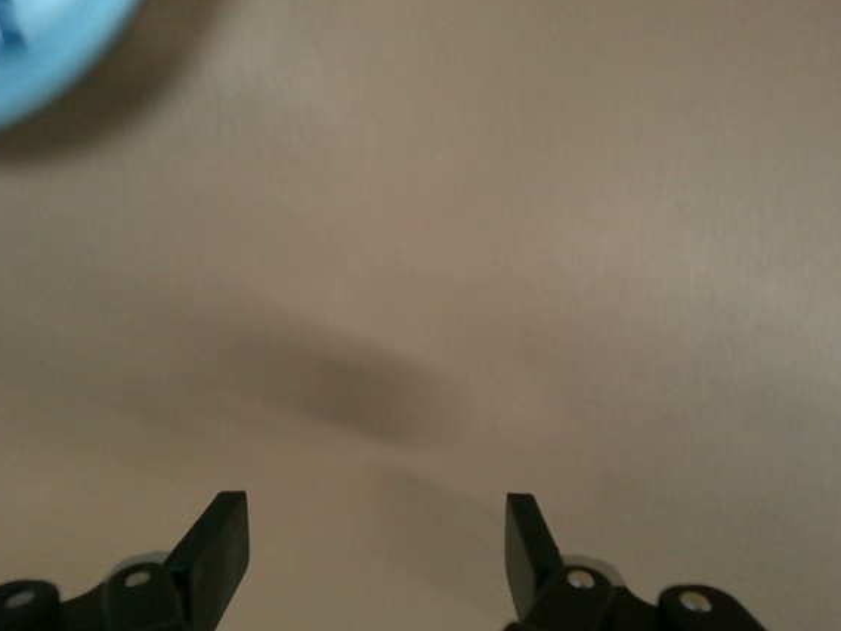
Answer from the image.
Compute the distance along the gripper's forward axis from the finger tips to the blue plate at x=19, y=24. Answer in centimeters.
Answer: 3.1 centimeters.
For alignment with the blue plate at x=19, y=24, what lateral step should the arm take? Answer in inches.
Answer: Left 4.5 inches.
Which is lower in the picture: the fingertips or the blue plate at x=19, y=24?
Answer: The fingertips.
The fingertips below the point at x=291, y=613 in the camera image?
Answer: No.
